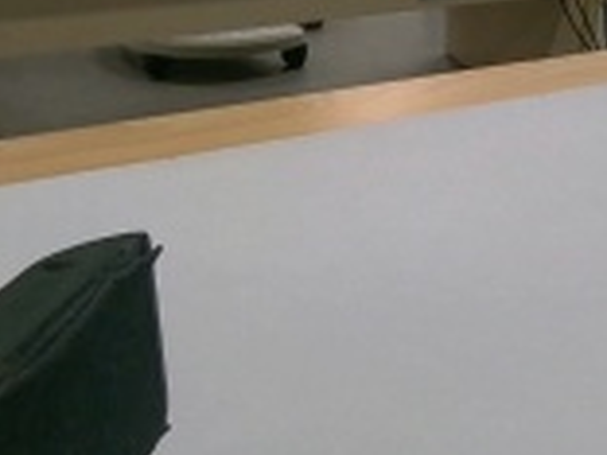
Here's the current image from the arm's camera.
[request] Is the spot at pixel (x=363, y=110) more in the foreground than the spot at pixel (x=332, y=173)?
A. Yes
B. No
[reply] B
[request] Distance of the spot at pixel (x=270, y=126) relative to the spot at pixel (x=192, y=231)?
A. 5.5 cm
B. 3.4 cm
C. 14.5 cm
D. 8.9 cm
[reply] C
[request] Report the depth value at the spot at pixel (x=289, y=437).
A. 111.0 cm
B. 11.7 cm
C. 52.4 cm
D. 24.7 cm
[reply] D
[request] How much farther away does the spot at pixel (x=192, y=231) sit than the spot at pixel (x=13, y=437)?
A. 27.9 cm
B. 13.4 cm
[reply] A
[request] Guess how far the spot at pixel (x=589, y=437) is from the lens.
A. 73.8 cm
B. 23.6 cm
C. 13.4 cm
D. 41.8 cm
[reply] B
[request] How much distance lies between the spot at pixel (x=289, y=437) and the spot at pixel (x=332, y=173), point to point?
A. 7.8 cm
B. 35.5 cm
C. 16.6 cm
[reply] C
